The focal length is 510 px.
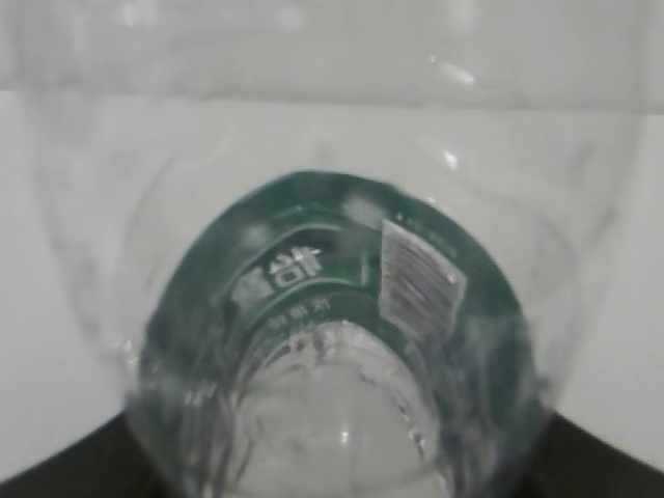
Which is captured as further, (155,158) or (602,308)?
(155,158)

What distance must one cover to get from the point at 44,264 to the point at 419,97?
30.8 centimetres

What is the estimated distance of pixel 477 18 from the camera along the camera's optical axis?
0.401 m

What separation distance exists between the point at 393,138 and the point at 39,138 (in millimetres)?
285

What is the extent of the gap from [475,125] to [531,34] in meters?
0.079

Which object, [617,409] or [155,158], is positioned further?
[155,158]

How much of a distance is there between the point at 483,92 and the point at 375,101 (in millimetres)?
92

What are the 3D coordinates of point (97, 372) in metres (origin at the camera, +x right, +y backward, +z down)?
(-0.114, -0.245, 0.068)

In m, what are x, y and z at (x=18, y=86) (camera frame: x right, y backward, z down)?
(-0.293, -0.475, -0.133)

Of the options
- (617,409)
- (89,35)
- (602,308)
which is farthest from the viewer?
(89,35)

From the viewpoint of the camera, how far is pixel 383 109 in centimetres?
43.2

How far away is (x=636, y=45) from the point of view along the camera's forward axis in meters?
0.389

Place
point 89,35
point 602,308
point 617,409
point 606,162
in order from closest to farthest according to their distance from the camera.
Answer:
point 617,409
point 602,308
point 606,162
point 89,35

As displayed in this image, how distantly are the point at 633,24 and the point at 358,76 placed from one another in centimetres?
21.0

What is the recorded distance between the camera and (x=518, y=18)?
1.292 feet

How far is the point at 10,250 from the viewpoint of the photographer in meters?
0.314

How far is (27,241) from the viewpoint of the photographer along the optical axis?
1.048 feet

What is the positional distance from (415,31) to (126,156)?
251 millimetres

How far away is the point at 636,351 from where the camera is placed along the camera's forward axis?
0.242 meters

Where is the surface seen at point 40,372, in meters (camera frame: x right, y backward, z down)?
(-0.140, -0.246, 0.068)

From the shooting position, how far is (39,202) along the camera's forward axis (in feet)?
1.154

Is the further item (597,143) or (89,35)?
(89,35)

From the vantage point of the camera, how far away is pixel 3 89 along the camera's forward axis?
0.487 metres
